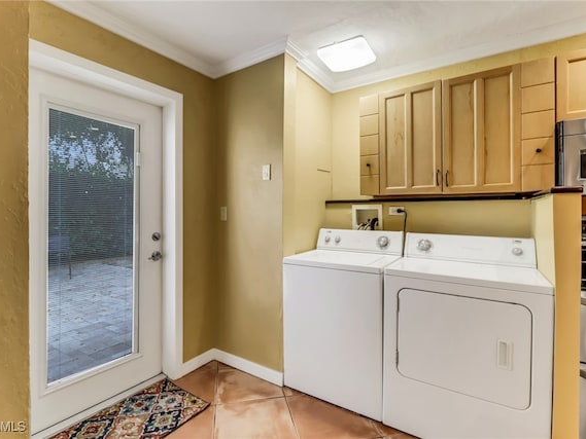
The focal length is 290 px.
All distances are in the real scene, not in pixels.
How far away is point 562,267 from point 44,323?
2608 mm

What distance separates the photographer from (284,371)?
2085 millimetres

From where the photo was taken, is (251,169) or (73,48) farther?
(251,169)

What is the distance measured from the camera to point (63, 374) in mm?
1668

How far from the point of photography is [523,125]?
1779mm

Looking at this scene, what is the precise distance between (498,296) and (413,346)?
51 centimetres

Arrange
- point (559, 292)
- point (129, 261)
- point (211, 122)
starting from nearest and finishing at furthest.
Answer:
point (559, 292) → point (129, 261) → point (211, 122)

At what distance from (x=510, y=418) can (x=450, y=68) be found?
7.40ft

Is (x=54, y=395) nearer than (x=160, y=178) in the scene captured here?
Yes

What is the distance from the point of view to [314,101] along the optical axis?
250 cm

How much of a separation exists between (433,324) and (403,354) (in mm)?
248

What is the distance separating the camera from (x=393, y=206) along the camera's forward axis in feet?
7.96

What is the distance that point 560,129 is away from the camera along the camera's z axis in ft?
5.50

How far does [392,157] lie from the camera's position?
2.18 metres

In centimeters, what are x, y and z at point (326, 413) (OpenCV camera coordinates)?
(21, 121, 181)

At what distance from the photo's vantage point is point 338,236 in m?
2.41

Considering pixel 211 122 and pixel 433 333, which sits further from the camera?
pixel 211 122

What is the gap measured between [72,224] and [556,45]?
3.23 m

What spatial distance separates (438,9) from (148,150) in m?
2.07

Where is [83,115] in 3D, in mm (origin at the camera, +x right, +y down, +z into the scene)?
(-1279, -635, 1740)

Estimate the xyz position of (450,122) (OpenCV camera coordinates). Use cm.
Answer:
(105, -64, 197)

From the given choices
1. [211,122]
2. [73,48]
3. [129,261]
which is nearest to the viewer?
[73,48]

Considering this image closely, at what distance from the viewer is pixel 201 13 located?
1720mm
